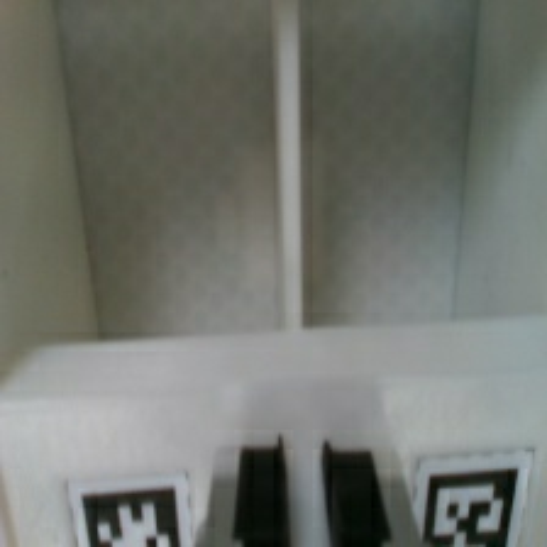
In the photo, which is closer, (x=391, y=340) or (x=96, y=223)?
(x=391, y=340)

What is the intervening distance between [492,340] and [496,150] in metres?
0.05

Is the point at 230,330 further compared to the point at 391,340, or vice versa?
the point at 230,330

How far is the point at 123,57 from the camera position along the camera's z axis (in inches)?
4.51

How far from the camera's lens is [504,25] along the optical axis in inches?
4.23

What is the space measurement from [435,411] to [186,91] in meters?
0.09

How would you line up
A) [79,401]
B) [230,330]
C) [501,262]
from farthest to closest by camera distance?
[230,330] → [501,262] → [79,401]

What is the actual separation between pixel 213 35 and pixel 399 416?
8.2 cm

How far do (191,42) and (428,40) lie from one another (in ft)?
0.23

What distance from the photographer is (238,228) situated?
0.13 m

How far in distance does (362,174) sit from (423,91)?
23mm

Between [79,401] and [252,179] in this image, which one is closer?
[79,401]

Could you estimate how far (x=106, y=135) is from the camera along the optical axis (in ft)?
0.39

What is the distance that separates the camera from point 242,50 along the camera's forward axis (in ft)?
0.38

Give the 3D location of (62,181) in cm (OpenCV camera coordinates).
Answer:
(-5.1, -1.2, 9.2)

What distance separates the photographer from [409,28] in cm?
11.7

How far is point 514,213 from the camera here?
0.346 ft

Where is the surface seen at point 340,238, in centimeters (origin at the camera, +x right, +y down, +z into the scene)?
(2.1, -0.6, 13.0)

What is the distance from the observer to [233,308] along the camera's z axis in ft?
0.44

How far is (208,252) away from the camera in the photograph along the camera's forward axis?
0.423ft

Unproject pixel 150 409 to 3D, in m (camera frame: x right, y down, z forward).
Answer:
(-0.022, 0.014, 0.066)

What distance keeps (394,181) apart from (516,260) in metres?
0.04

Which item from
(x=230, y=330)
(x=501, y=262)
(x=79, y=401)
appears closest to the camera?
(x=79, y=401)
